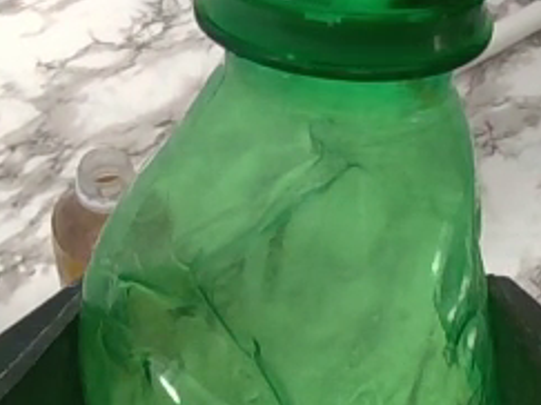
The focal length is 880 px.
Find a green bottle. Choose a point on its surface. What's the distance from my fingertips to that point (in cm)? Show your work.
Where the fingertips would meet: pixel (299, 295), depth ~ 14.9 cm
Green bottle: pixel (283, 334), depth ~ 10.5 cm
Ahead = object depth - fingertip depth = 10.5 - 14.9 = -4.4 cm
Right of the fingertips ~ 0.0 cm
Down from the fingertips ~ -0.1 cm
Total distance = sqrt(ahead**2 + right**2 + down**2) = sqrt((-4.4)**2 + 0.0**2 + (-0.1)**2) = 4.4 cm
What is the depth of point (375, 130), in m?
0.103
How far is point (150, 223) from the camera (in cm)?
11.0
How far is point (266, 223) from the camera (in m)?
0.104
